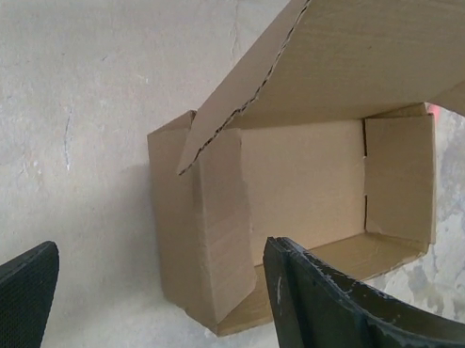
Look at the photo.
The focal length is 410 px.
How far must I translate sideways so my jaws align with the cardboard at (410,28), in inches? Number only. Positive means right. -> +3.8
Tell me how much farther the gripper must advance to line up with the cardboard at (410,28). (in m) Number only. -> 0.070
